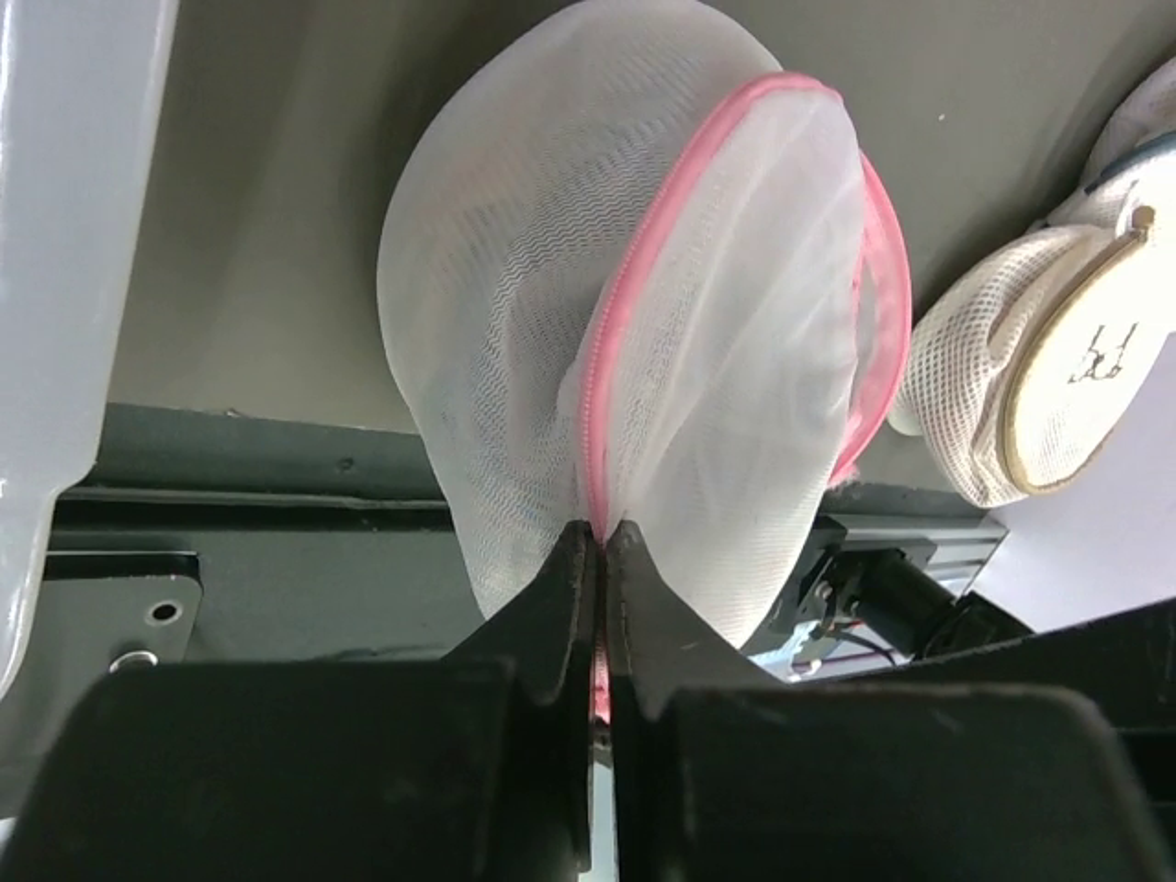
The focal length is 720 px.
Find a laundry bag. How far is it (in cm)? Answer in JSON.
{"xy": [647, 280], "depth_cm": 14.6}
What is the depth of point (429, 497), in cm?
28.4
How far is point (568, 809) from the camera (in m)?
0.064
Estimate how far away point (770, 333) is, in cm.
18.7
